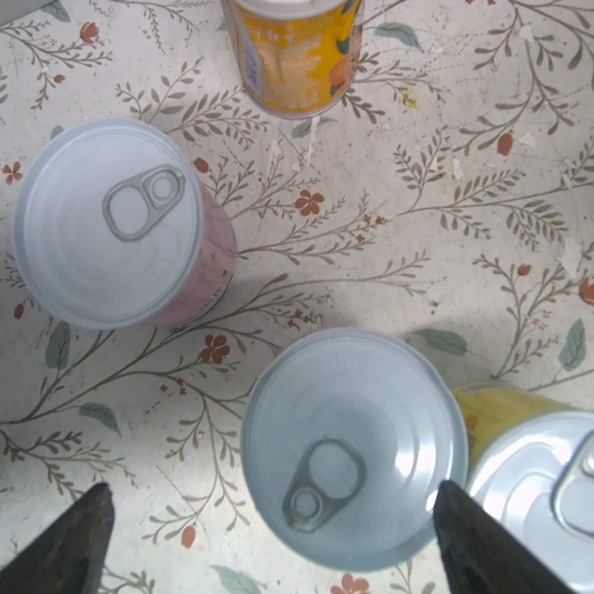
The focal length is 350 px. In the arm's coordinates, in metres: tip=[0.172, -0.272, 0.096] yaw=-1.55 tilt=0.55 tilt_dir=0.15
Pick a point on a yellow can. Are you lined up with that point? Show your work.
Yellow can: at (296, 34)
Going straight down, the gripper lands at: (274, 466)
Gap right in the image ≈ 0.009 m
Gap up in the image ≈ 0.148 m
Image right, in the arm's axes = (cos(yaw), sin(yaw)) = (cos(-1.55), sin(-1.55)) = (0.021, -1.000)
Image up, in the arm's axes = (-sin(yaw), cos(yaw)) = (1.000, 0.021)
Move = gap right × image right + gap up × image up = 0.009 × (0.021, -1.000) + 0.148 × (1.000, 0.021) = (0.148, -0.006) m
Goal = tip + move = (0.172, -0.272) + (0.148, -0.006) = (0.320, -0.278) m
Distance to move = √(0.148² + (-0.006)²) = 0.148 m
Lined up (within 0.02 m)? 0.148 ≥ 0.02, so no
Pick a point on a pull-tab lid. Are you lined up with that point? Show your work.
Pull-tab lid: at (355, 435)
Going straight down, the gripper lands at: (274, 466)
Gap right in the image ≈ 0.027 m
Gap up in the image ≈ 0.010 m
Image right, in the arm's axes = (cos(yaw), sin(yaw)) = (cos(-1.55), sin(-1.55)) = (0.021, -1.000)
Image up, in the arm's axes = (-sin(yaw), cos(yaw)) = (1.000, 0.021)
Move = gap right × image right + gap up × image up = 0.027 × (0.021, -1.000) + 0.010 × (1.000, 0.021) = (0.011, -0.027) m
Goal = tip + move = (0.172, -0.272) + (0.011, -0.027) = (0.183, -0.299) m
Distance to move = √(0.011² + (-0.027)²) = 0.029 m
Lined up (within 0.02 m)? 0.029 ≥ 0.02, so no
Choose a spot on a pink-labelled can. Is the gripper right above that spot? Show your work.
Pink-labelled can: at (123, 243)
Going straight down, the gripper lands at: (274, 466)
Gap right in the image ≈ -0.056 m
Gap up in the image ≈ 0.075 m
Image right, in the arm's axes = (cos(yaw), sin(yaw)) = (cos(-1.55), sin(-1.55)) = (0.021, -1.000)
Image up, in the arm's axes = (-sin(yaw), cos(yaw)) = (1.000, 0.021)
Move = gap right × image right + gap up × image up = -0.056 × (0.021, -1.000) + 0.075 × (1.000, 0.021) = (0.074, 0.058) m
Goal = tip + move = (0.172, -0.272) + (0.074, 0.058) = (0.246, -0.214) m
Distance to move = √(0.074² + 0.058²) = 0.094 m
Lined up (within 0.02 m)? 0.094 ≥ 0.02, so no
